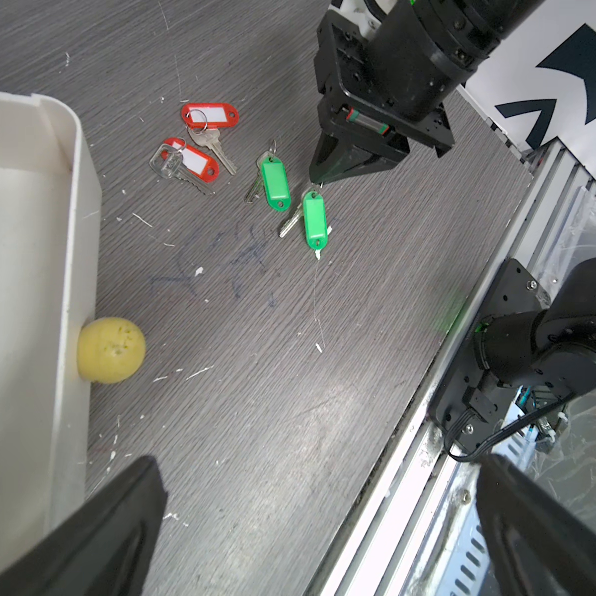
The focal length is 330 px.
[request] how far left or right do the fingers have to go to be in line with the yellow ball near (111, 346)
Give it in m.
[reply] 0.090 metres to the left.
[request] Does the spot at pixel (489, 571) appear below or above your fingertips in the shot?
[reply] Below.
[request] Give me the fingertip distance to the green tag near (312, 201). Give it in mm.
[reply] Approx. 244 millimetres.
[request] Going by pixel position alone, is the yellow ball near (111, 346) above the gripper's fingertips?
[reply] Yes.
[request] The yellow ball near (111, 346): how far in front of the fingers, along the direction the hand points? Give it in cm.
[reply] Approx. 5.7 centimetres.
